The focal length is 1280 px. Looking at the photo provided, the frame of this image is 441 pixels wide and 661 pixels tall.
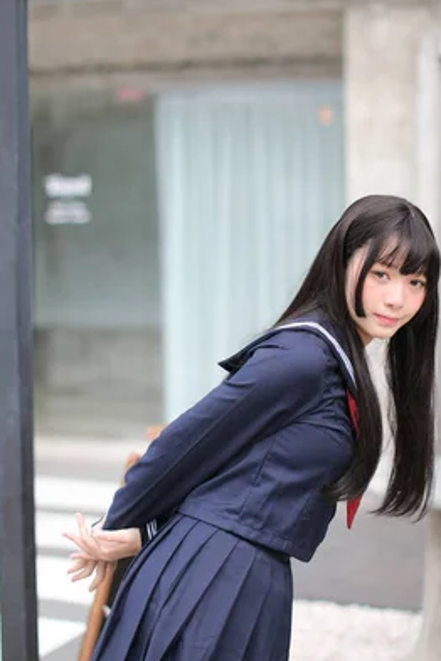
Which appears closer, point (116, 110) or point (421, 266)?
point (421, 266)

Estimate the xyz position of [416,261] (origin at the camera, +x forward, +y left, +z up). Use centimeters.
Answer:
(212, -33, 11)

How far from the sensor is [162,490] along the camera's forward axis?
2.16 m

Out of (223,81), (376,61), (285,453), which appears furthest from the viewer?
(223,81)

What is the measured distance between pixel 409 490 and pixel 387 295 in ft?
1.34

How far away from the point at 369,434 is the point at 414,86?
549 cm

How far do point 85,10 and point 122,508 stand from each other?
6.44 meters

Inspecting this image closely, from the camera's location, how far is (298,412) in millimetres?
2102

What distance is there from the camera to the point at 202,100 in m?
8.89

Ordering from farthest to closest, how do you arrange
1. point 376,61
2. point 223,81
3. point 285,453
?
1. point 223,81
2. point 376,61
3. point 285,453

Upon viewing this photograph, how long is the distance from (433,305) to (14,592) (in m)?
1.42

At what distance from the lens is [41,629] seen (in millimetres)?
4877

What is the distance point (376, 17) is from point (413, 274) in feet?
18.1

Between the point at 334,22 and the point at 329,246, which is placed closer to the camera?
the point at 329,246

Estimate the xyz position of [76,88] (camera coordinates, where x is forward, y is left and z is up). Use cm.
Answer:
(931, 105, 177)

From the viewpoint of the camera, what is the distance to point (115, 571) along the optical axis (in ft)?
11.4

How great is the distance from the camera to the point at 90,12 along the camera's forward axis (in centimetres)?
815

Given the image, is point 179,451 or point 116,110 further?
point 116,110

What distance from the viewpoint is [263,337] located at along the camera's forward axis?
2133 millimetres

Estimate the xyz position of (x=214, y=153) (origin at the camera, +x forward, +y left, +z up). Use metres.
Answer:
(8.90, 0.04, 1.23)

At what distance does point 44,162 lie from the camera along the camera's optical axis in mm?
9758

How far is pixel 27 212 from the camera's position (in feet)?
10.1

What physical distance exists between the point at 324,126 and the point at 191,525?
6.70 meters
